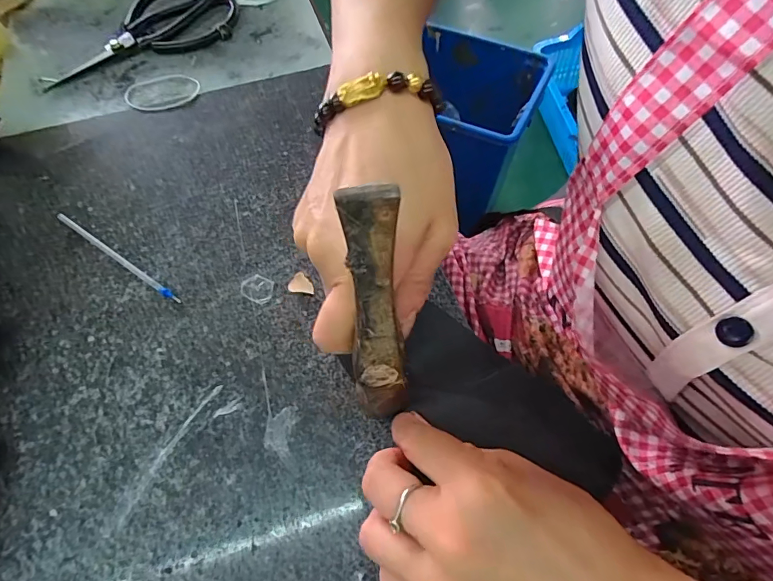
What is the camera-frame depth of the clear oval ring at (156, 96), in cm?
39.4
